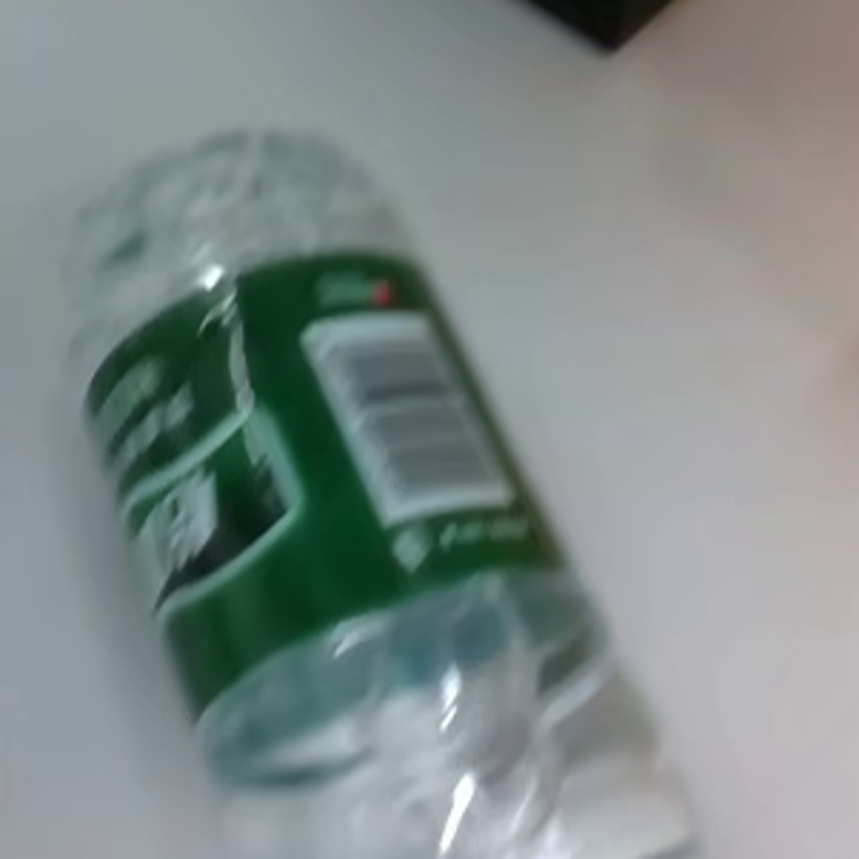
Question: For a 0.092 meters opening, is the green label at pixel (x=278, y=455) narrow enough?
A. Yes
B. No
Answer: A. Yes

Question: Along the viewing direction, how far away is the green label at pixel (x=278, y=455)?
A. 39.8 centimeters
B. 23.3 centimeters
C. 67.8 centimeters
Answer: B. 23.3 centimeters

